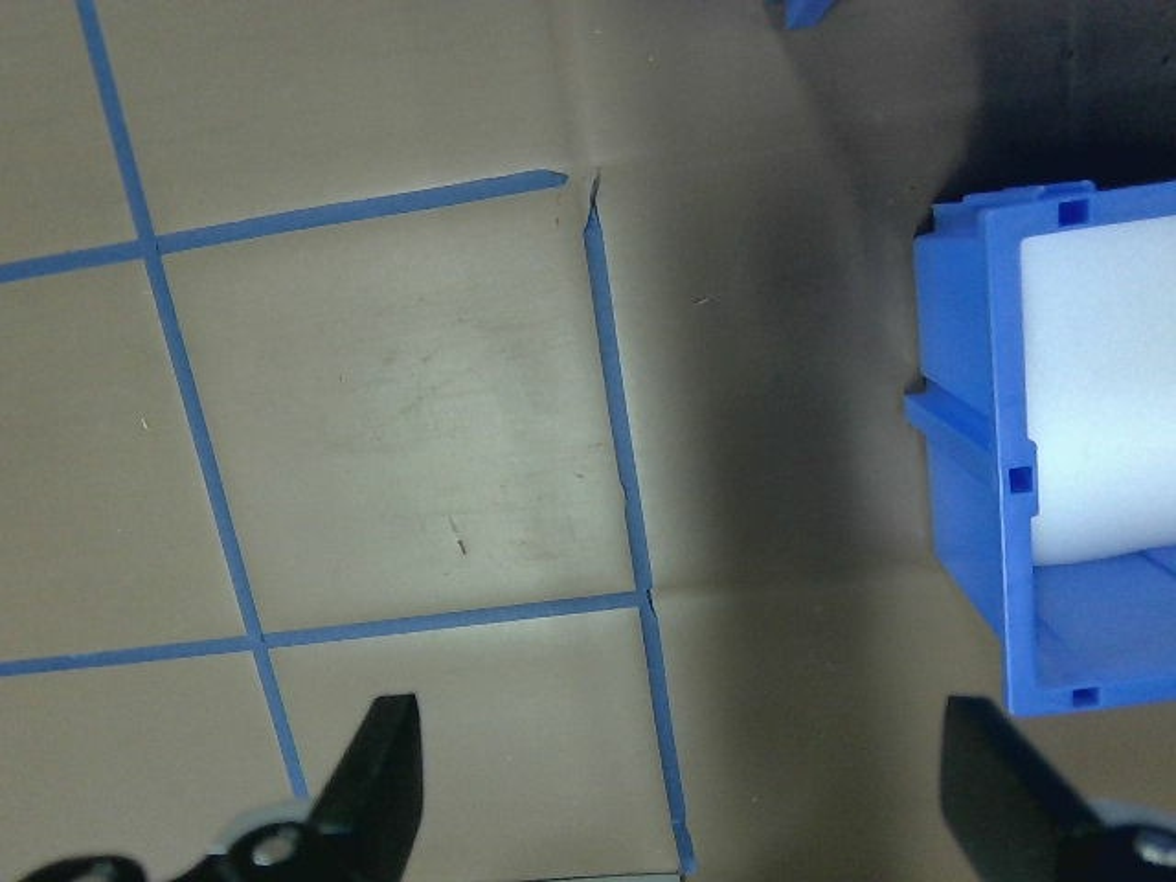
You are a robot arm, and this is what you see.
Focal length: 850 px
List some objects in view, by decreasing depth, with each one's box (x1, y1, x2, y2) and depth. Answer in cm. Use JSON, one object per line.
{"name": "white foam block", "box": [1022, 217, 1176, 564], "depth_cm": 42.1}
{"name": "blue plastic object", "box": [906, 182, 1176, 715], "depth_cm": 38.3}

